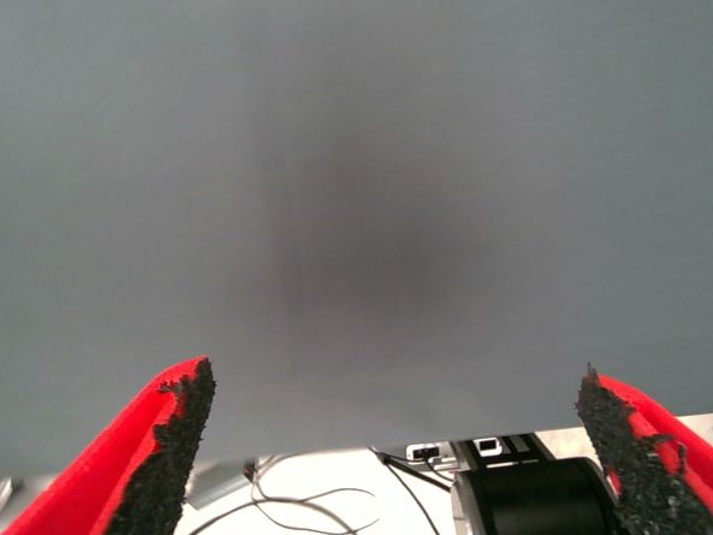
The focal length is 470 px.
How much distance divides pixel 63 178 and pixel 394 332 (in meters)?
0.19

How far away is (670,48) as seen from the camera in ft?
0.70

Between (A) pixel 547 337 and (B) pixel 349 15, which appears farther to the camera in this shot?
(A) pixel 547 337

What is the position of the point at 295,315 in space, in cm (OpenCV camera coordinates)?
(-3.4, 2.7, 26.1)

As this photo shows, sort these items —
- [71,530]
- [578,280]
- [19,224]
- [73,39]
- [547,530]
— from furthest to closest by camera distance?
[547,530] > [578,280] > [19,224] > [73,39] > [71,530]

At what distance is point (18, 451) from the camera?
292mm

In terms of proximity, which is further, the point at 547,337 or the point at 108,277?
the point at 547,337

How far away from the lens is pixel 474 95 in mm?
218

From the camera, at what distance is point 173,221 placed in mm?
235

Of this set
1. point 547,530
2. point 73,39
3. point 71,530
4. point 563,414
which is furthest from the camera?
point 547,530

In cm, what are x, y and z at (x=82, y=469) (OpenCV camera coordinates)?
(-3.8, 2.8, 6.3)

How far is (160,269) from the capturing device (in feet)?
0.81

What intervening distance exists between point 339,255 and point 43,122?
0.497 ft

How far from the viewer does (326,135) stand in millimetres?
222

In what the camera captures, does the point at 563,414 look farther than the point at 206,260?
Yes

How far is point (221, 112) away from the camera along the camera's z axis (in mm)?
215

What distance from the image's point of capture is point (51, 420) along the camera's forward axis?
28.3cm

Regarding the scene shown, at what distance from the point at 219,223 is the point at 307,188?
0.05 metres

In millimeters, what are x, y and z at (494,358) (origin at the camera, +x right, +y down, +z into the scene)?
(83, 55, 281)

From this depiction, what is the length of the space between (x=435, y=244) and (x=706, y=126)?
14.3 cm

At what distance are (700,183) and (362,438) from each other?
239mm

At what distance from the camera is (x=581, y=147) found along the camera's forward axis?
9.08 inches

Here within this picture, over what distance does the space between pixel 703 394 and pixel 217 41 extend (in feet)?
1.16
